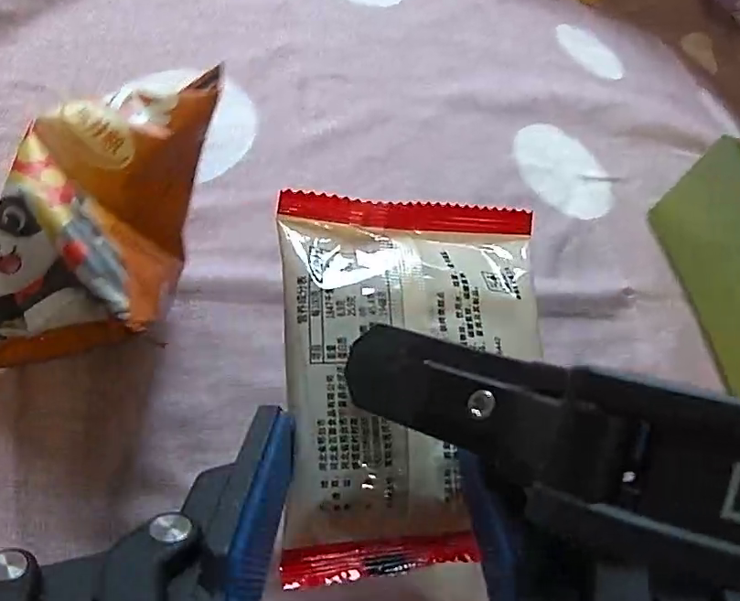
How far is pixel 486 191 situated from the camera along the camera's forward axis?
25.8 cm

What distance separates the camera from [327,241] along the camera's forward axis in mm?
134

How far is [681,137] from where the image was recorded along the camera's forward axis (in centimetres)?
38.9

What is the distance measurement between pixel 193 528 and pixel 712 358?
0.277 metres

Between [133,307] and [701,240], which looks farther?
[701,240]

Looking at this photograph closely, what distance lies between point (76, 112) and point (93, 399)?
0.082 meters

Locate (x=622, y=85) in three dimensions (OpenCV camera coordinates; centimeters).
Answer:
(20.4, -17.3, 39.7)

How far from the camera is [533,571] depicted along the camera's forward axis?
0.215 feet

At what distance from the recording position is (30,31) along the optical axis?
20.6 centimetres

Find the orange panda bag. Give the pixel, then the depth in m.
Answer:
[83, 234], 0.117 m

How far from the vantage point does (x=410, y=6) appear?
1.104ft

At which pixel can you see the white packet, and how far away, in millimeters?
(415, 283), 132 millimeters

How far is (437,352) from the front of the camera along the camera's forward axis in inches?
3.81

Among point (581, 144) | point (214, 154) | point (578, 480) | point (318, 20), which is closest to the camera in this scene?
point (578, 480)

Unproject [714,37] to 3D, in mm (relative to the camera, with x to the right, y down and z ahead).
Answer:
(467, -354, 596)

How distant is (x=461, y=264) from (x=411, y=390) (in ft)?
0.162

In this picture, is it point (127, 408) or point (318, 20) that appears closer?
point (127, 408)

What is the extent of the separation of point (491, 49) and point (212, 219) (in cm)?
24.3

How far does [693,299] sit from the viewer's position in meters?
0.272
